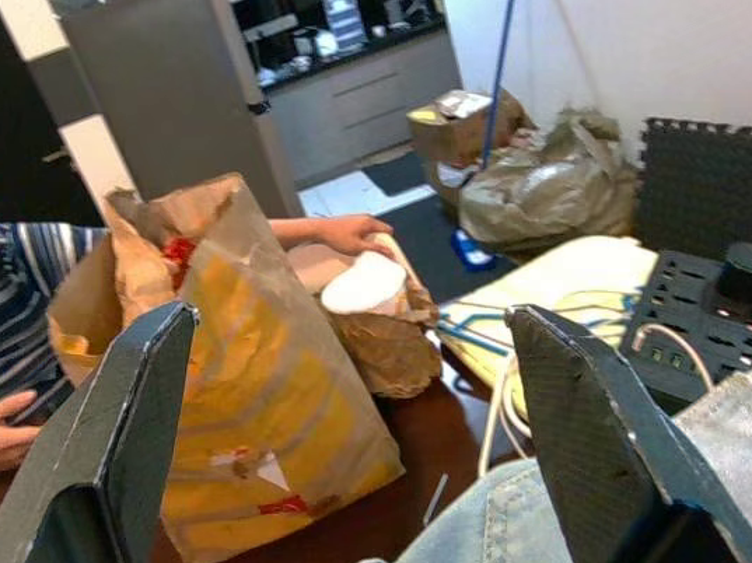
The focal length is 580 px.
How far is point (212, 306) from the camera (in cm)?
36.0
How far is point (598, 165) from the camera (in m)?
1.60
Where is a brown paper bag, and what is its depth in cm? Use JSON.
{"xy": [283, 439], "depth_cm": 39.5}
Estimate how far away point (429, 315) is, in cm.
56.8
